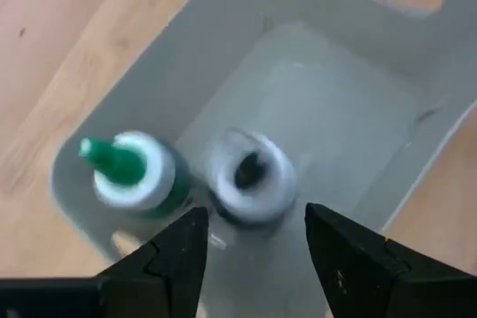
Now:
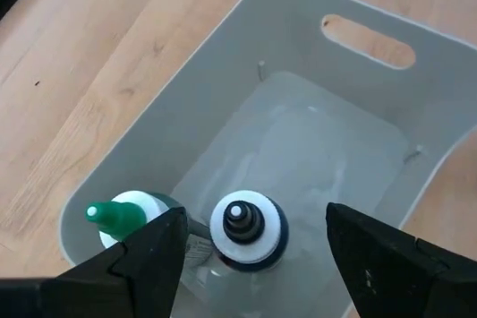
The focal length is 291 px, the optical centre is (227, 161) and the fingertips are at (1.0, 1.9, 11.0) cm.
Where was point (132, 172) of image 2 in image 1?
[131, 118]
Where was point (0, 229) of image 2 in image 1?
out of view
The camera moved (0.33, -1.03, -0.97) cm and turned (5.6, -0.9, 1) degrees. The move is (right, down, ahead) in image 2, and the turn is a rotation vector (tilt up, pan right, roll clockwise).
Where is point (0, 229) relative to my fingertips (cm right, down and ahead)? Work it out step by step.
Same point in image 1: out of view, so can't triangulate
Depth by eye ≈ 23.4 cm
Right of the camera ≈ -18.6 cm
Down from the camera ≈ 5.6 cm
Offset = (right, down, depth) - fingertips = (-18.6, 5.6, 23.4) - (1.0, 1.9, 11.0) = (-19.6, 3.7, 12.4) cm
Between the fingers? no
